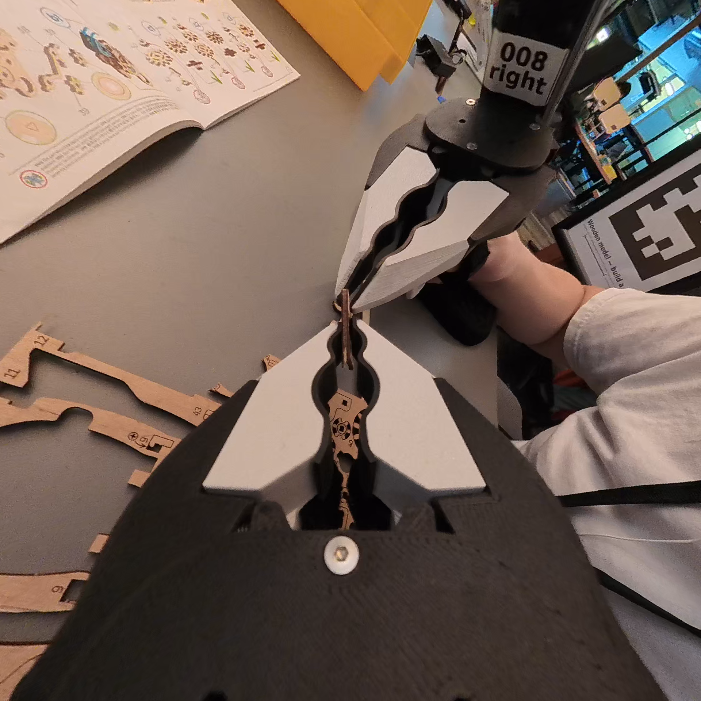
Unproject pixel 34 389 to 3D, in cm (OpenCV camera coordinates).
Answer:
(-11.4, 1.4, 10.6)

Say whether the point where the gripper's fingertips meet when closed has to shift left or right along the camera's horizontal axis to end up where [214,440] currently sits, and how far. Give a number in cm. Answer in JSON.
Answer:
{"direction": "left", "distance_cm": 3.4}

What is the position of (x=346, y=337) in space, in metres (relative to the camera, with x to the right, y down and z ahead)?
(-0.002, -0.006, 0.125)

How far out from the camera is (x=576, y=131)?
10.844 ft

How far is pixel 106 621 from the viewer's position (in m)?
0.046

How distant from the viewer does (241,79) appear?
0.739 ft

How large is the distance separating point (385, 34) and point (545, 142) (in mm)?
260

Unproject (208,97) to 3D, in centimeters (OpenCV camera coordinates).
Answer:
(-9.5, -16.9, 19.7)

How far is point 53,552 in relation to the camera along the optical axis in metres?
0.096

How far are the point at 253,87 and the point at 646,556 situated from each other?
439 millimetres

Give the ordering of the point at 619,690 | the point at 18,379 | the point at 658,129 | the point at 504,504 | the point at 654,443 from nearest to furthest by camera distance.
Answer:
the point at 619,690, the point at 504,504, the point at 18,379, the point at 654,443, the point at 658,129

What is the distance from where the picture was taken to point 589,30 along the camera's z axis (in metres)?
0.132

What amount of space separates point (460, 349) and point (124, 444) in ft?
0.868

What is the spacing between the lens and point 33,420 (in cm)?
10.0

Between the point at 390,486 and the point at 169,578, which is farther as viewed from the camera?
the point at 390,486

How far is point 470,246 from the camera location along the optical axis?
142mm

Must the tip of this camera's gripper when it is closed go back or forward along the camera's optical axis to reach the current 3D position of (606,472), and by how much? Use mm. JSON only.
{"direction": "forward", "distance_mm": 97}

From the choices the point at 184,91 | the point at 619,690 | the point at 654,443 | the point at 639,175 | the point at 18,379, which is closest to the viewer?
the point at 619,690

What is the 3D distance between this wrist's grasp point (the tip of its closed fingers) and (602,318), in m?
0.304

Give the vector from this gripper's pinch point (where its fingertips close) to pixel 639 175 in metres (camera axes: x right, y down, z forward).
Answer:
(0.548, -0.318, 0.404)

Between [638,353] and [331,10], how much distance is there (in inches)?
17.82

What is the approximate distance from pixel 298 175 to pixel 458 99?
0.392ft

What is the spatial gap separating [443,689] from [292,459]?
0.045 metres

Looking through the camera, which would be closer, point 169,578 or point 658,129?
point 169,578

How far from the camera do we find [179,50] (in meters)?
0.196

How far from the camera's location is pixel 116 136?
0.140 metres

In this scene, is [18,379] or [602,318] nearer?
[18,379]
